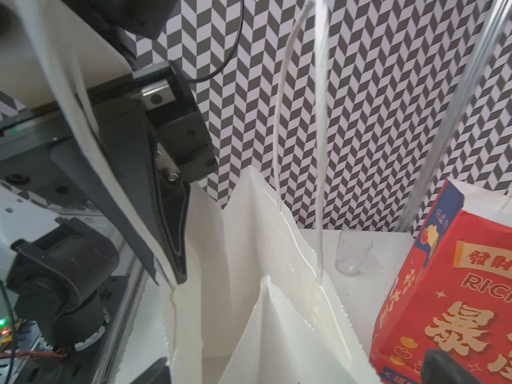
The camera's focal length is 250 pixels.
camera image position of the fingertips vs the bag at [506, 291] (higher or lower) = lower
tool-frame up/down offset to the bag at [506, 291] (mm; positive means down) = +78
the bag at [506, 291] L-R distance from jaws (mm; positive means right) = +213
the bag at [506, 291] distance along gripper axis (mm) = 131
